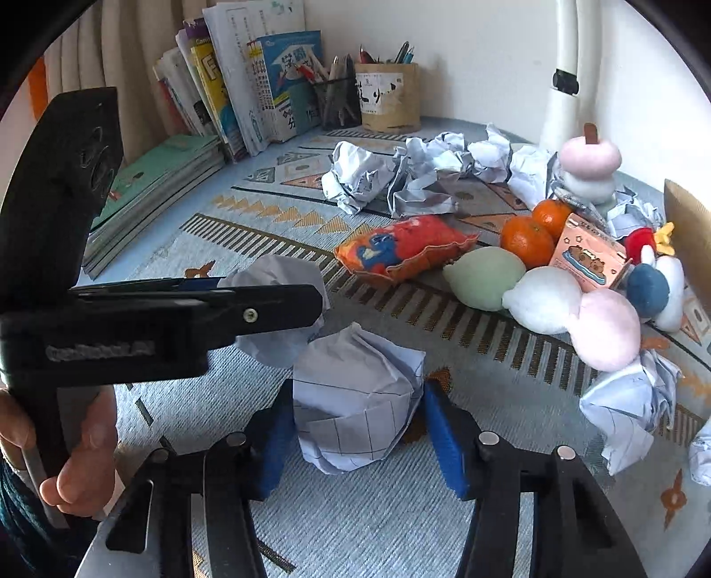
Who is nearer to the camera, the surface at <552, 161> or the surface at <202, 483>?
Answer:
The surface at <202, 483>
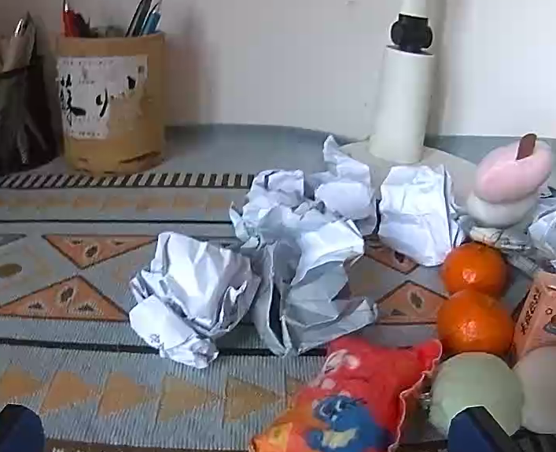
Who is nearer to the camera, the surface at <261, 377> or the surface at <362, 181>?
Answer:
The surface at <261, 377>
